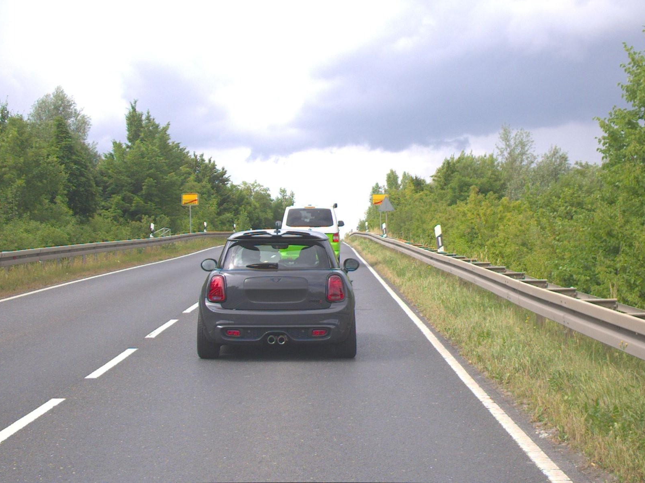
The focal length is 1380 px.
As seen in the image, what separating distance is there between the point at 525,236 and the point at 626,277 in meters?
16.3

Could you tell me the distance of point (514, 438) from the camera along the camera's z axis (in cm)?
985

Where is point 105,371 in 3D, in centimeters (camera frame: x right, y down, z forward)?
(-218, 130, 1384)

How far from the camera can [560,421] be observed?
10312 millimetres

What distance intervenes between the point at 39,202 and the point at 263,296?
3722 cm

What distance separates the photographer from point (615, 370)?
12.0 m

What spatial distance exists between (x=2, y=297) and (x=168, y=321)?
6.10m

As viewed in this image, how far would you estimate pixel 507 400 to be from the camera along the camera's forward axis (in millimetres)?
11996

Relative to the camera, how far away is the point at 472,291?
2434 centimetres

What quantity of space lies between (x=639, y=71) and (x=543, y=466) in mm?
14499

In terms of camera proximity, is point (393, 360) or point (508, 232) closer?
point (393, 360)

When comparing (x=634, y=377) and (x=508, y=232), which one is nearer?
(x=634, y=377)

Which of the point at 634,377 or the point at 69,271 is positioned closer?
the point at 634,377

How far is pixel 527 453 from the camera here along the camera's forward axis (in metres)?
9.19

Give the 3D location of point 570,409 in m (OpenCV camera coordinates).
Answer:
(1.82, 1.23, 10.19)

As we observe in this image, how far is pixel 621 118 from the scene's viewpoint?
2278 centimetres

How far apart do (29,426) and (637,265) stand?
451 inches

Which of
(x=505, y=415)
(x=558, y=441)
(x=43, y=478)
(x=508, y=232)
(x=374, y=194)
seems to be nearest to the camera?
(x=43, y=478)

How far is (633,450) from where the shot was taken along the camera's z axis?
27.4 ft

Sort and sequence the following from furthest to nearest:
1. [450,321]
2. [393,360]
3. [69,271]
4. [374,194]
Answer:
[374,194]
[69,271]
[450,321]
[393,360]

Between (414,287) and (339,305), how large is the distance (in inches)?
619

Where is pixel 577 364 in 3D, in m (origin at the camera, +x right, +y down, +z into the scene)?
(2.32, 1.12, 12.62)

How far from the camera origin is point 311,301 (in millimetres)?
14118
